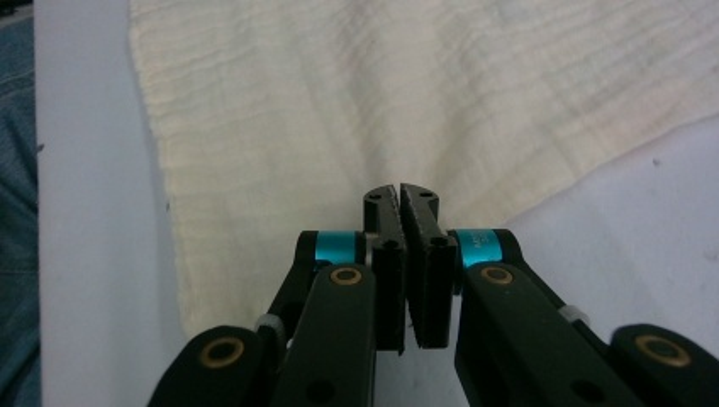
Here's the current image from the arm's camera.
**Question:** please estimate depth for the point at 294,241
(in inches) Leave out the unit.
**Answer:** 4.6

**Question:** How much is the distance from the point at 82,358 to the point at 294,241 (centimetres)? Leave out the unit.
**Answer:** 6.8

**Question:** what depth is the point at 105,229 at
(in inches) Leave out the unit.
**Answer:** 4.8

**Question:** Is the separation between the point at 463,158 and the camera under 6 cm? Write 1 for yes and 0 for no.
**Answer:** 0

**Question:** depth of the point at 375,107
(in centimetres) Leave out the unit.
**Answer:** 13.5

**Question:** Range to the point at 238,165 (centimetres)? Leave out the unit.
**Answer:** 12.8

